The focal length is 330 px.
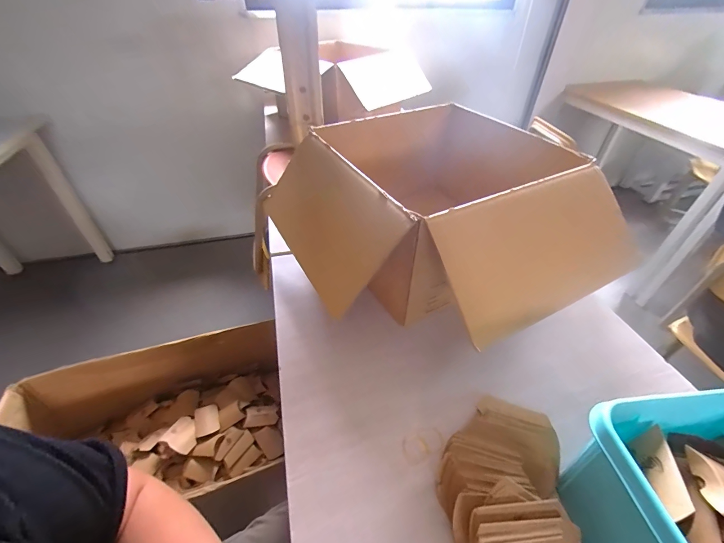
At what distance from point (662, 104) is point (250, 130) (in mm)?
2168

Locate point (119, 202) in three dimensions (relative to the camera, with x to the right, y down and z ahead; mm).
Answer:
(-1202, -345, 1646)

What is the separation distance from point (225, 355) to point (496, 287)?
80.5 cm

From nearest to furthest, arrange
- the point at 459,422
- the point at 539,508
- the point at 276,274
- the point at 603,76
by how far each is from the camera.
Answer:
the point at 539,508 < the point at 459,422 < the point at 276,274 < the point at 603,76

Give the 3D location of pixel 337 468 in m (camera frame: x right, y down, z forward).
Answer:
(-0.031, 0.245, 0.412)

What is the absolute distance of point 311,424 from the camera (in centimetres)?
45.6

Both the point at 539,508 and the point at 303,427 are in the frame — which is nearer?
the point at 539,508

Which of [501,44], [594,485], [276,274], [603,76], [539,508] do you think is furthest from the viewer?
[603,76]

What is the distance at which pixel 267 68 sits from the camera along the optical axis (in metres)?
1.28

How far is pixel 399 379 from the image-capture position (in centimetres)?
51.0

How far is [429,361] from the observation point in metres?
0.53

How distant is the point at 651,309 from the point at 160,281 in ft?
8.71

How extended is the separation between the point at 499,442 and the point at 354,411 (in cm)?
19.3

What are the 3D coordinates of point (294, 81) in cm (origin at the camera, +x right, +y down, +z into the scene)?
(-15.9, -44.8, 78.0)

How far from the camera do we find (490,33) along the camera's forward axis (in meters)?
1.71

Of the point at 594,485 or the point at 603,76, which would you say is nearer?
the point at 594,485

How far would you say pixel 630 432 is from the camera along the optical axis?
326 millimetres

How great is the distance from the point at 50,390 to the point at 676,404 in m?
1.21

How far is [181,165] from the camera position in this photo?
151.6cm

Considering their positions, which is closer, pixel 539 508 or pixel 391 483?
pixel 539 508

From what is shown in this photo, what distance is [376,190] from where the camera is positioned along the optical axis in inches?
19.07

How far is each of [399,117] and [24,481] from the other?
770 mm

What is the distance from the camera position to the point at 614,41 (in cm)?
185.7
